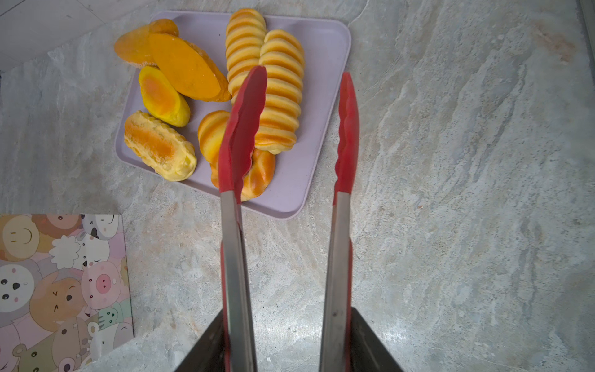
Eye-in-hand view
The camera is separated from the surface at (x=193, y=13) by 36.4 cm.
Between the surface at (x=193, y=13) and the lilac tray at (x=321, y=64), the distance is 25.3 cm.
The distance from the camera to the surface at (x=416, y=74) comes out to 26.5 cm.
The surface at (x=197, y=234) is at a depth of 34.2 cm.
Of the surface at (x=446, y=121) and the lilac tray at (x=321, y=64), the one farther from the camera is the lilac tray at (x=321, y=64).
Comparing the surface at (x=506, y=189) and the surface at (x=304, y=95), the more distant object is the surface at (x=304, y=95).
